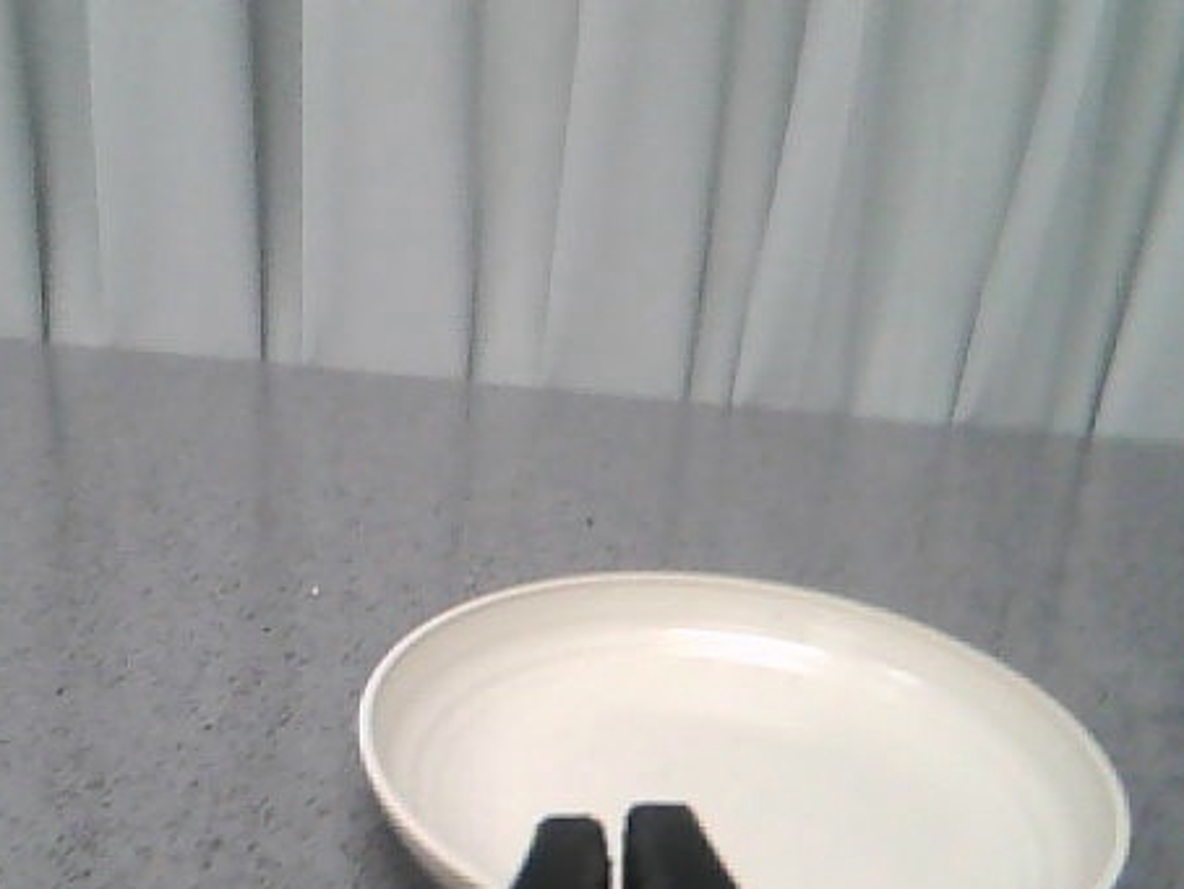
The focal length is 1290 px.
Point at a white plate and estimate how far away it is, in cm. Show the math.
Position in the image: (916, 819)
Opposite edges: (372, 678), (1115, 878)
Size in pixels = √((1115 − 372)² + (878 − 678)²) = 769 px
Real size ≈ 18.9 cm
Depth = focal length × real size / size in pixels = 1290 × 18.9 / 769 = 31.7 cm
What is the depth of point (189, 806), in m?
0.335
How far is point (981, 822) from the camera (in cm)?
34.4
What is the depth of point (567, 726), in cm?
37.0
